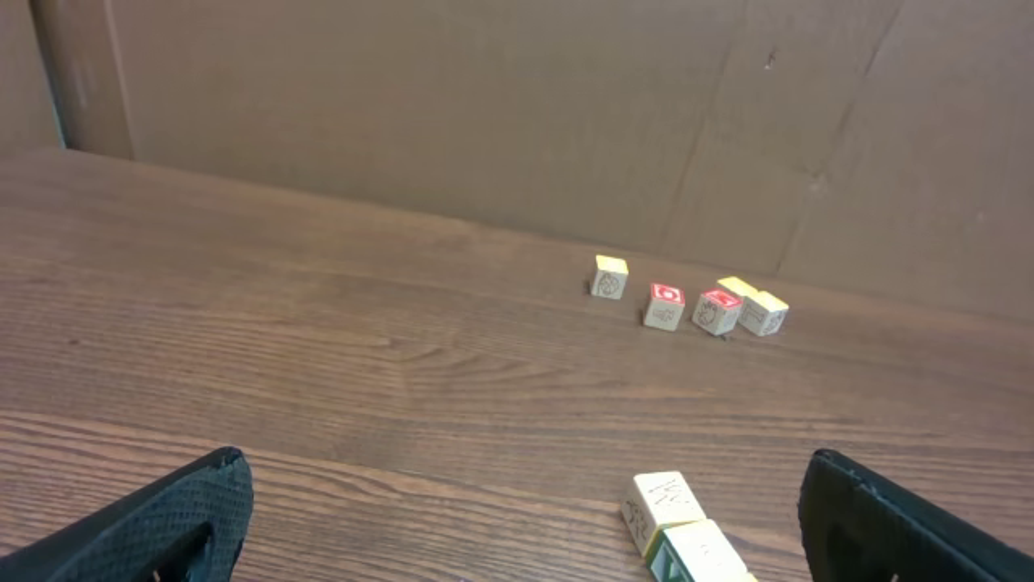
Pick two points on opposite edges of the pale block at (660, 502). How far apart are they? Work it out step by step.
Physical span: about 3.9 cm
Opposite edges: (626, 524), (687, 486)
Span in pixels = sqrt((687 - 626)^2 + (524 - 486)^2) = 72 px
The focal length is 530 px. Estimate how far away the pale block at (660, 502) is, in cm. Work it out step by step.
Distance = focal length * physical span / span in pixels = 530 * 3.9 / 72 = 28.7 cm
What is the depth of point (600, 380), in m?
0.399
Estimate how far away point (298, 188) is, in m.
0.624
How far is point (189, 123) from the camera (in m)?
0.599
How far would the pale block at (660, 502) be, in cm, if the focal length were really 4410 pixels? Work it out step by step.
Distance = focal length * physical span / span in pixels = 4410 * 3.9 / 72 = 238.9 cm
